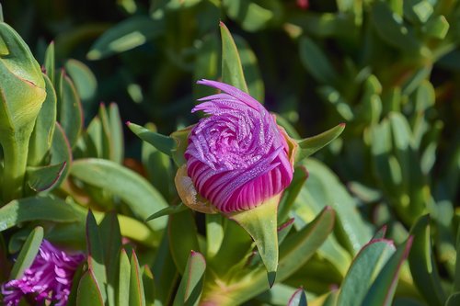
is the spiral petal arrangement near 236,151 nearer to camera compared to the narrow green leaf near 122,187
Answer yes or no. yes
Compared with the thick fleshy leaf near 286,262, is the surface at 149,119 farther from the camera? Answer yes or no. yes
Who's closer to the camera, the surface at 75,4 or the green sepal near 262,232? the green sepal near 262,232
Looking at this photo, what's the depth of the surface at 74,74? around 0.471 metres
What's the depth to the surface at 268,10? around 0.465 metres
Measure the green sepal near 262,232 to the thick fleshy leaf near 286,262, straight line. around 0.047 metres
The surface at 74,74 to the spiral petal arrangement near 236,151, how far? around 0.150 metres
